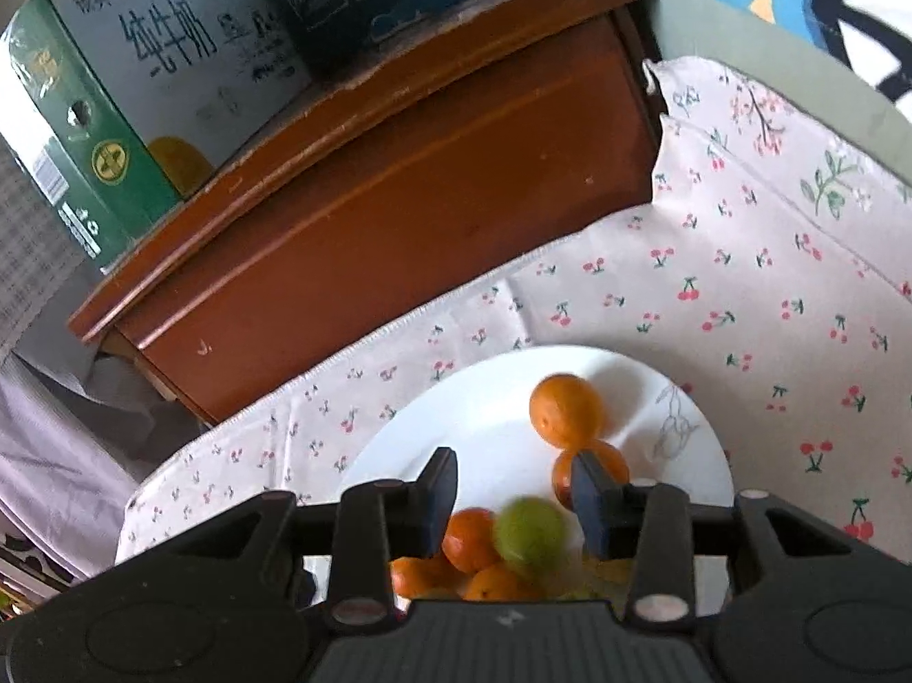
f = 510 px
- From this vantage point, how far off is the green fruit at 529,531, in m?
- 0.182 metres.
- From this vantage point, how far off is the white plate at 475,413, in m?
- 0.274 metres.
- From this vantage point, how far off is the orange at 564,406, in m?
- 0.217 metres.
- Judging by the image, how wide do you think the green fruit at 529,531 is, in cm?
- That'd be about 2.8 centimetres.
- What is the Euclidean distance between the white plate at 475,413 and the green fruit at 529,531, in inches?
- They're about 4.0 inches apart.
